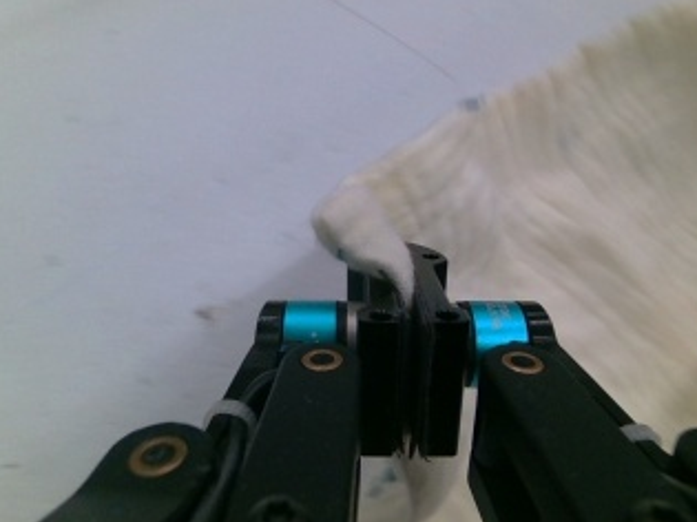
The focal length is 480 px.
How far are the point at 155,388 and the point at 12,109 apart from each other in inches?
5.61

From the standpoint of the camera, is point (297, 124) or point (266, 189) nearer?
point (266, 189)

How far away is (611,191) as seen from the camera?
0.659 feet

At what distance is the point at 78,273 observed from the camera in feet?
0.52

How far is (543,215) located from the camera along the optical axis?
186 millimetres

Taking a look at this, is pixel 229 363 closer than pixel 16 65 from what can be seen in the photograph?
Yes

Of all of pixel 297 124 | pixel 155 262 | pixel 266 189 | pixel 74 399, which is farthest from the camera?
pixel 297 124

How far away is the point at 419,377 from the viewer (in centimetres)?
8.2

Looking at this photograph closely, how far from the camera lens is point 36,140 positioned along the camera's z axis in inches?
7.45

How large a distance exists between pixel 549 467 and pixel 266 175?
160 millimetres

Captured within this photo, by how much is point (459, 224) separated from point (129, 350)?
116 millimetres

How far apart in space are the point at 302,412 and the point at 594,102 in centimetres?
21.2

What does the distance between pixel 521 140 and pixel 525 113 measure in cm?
1.3

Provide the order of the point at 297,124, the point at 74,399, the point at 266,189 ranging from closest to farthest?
the point at 74,399 → the point at 266,189 → the point at 297,124

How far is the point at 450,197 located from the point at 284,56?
124 millimetres

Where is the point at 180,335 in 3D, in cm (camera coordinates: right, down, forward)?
(-5.3, 2.3, 15.1)

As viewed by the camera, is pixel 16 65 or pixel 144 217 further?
pixel 16 65

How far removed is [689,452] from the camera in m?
0.06

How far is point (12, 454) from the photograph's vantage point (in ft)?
0.41

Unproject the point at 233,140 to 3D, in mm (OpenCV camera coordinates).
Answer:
(-49, -51, 201)

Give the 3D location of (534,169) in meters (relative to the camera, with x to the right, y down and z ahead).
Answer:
(0.076, -0.038, 0.196)

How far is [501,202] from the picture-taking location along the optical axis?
18.4 cm

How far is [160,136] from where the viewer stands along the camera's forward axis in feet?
0.65
